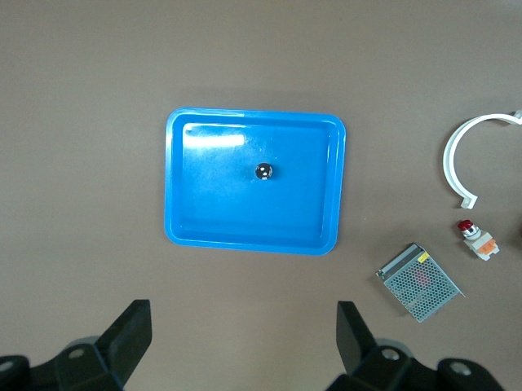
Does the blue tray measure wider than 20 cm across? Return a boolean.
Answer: True
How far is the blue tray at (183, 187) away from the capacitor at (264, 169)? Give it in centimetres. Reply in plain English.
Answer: In the real scene, the blue tray and the capacitor are separated by 17 cm, point to point.
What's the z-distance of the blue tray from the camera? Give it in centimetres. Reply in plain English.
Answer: The estimated depth of the blue tray from the camera is 63 cm.
